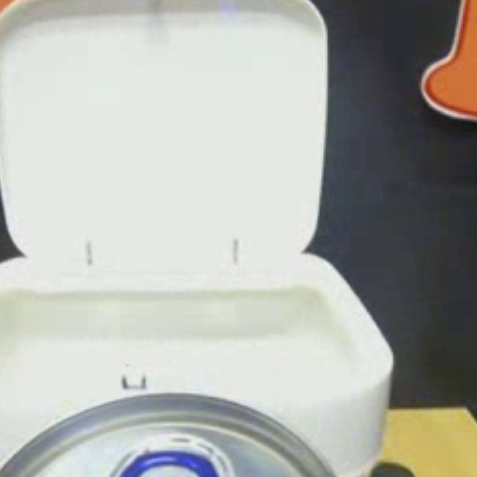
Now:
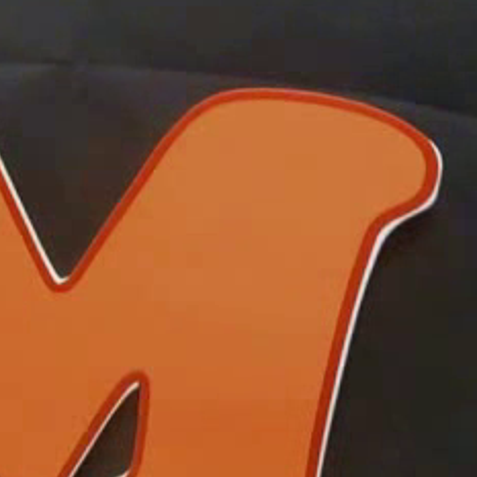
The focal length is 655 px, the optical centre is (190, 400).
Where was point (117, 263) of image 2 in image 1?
out of view
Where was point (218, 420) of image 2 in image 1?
hidden
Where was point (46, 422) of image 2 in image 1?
hidden
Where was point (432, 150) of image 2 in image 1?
out of view
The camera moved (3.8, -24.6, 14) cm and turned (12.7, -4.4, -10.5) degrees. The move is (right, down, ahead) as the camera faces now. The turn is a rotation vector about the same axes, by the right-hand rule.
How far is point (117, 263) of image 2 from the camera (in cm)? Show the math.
Match in image 1: out of view, so can't triangulate
Depth by eye ≈ 29.7 cm
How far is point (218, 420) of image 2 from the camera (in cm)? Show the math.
Match in image 1: hidden, so can't triangulate
Depth by eye ≈ 32.6 cm
